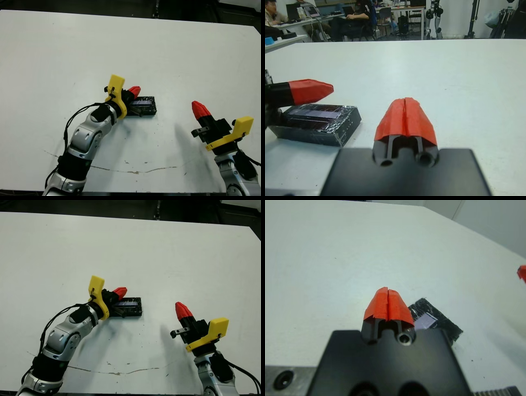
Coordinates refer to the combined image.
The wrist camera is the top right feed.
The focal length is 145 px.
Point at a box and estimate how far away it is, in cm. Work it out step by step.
Position in the image: (317, 131)
Opposite edges: (279, 122), (357, 127)
Apparent span = sqrt((357 - 279)^2 + (127 - 122)^2) = 78 px
Physical span ≈ 10.3 cm
Distance from the camera = focal length * physical span / apparent span = 145 * 10.3 / 78 = 19.1 cm
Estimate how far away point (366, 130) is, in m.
0.203
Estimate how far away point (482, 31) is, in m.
2.813
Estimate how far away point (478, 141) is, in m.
0.173
